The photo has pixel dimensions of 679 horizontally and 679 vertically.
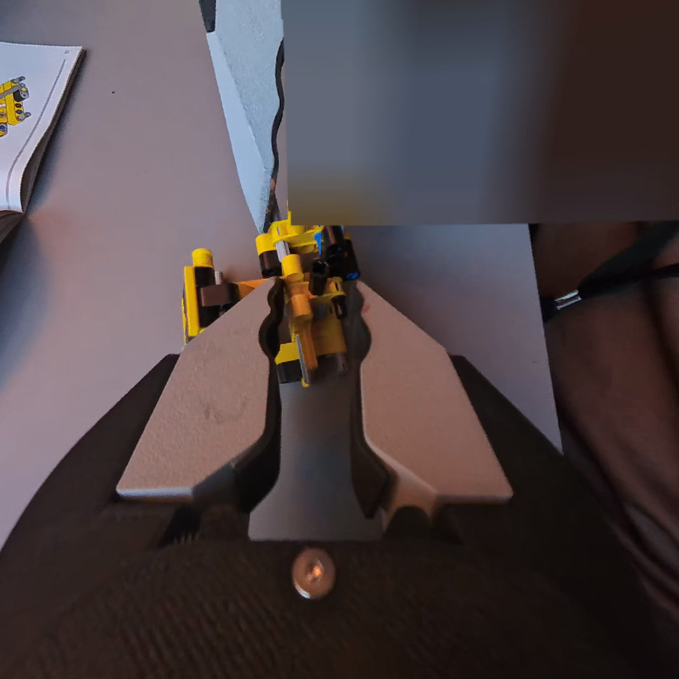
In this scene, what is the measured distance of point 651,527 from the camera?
197mm

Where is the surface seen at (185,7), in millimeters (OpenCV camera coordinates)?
(-103, -222, 224)

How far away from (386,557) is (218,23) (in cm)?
14.3

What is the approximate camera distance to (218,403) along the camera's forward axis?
80 mm

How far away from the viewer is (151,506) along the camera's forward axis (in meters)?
0.062

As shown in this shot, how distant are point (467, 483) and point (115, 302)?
0.161m

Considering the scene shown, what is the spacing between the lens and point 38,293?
157 mm

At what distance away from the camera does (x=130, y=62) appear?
204 mm

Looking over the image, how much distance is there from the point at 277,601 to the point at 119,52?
0.290 meters

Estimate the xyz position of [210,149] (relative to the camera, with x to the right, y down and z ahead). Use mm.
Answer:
(-72, -106, 193)

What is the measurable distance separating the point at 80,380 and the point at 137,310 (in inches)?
1.45

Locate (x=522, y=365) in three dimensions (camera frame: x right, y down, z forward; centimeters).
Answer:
(8.5, 1.1, 17.9)

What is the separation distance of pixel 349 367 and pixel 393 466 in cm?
9.8

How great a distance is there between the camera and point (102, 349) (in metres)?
0.154

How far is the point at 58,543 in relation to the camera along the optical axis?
2.20 inches

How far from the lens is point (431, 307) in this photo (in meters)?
0.182

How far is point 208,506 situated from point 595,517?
2.54 inches

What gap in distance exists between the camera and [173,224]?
176 millimetres
